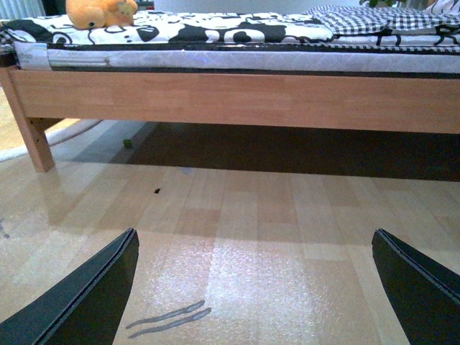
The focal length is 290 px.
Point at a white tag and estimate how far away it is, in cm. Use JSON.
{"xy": [32, 54], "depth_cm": 95.2}
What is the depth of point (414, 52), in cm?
85.9
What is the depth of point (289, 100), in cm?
92.6
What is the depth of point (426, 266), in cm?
8.0
